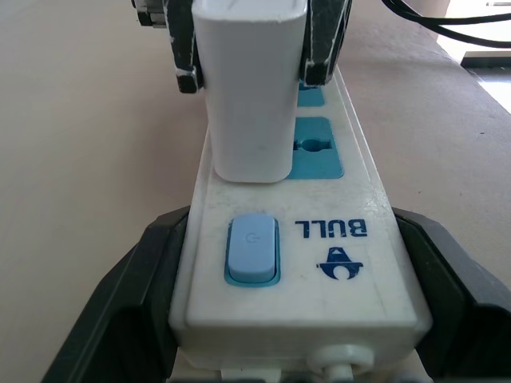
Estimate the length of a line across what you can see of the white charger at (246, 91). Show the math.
Physical span: about 2.2 cm
Edge pixels: (205, 91), (297, 91)
Span in pixels = 297 - 205 = 92 px
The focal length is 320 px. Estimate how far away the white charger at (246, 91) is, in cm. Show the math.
Depth = focal length * physical span / span in pixels = 320 * 2.2 / 92 = 7.7 cm
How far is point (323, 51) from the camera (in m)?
0.066
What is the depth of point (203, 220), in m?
0.086
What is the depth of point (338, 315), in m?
0.067
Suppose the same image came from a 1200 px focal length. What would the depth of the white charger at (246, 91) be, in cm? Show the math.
Depth = focal length * physical span / span in pixels = 1200 * 2.2 / 92 = 28.7 cm
